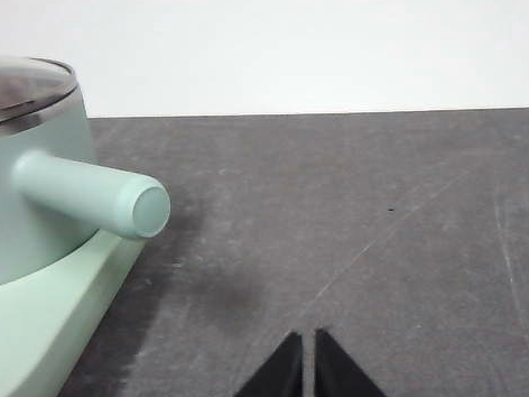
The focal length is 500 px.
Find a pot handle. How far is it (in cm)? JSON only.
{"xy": [126, 203], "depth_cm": 23.2}
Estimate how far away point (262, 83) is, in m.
0.706
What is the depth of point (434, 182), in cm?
51.6
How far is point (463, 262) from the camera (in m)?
0.389
